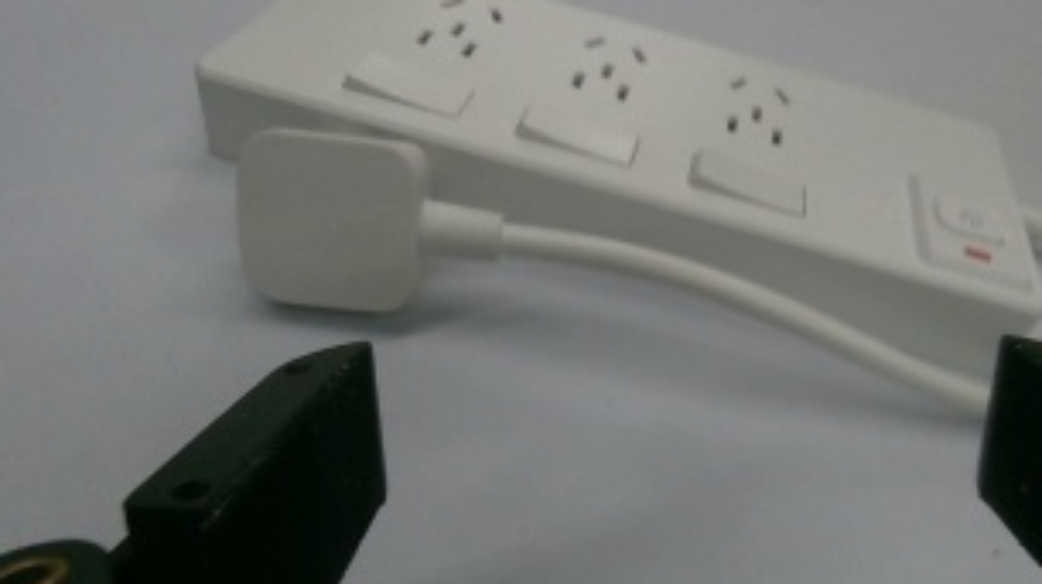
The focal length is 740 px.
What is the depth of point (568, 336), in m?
0.176
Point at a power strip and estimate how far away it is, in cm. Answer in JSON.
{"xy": [599, 128], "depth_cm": 18.7}
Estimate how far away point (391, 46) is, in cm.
19.8
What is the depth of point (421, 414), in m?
0.154
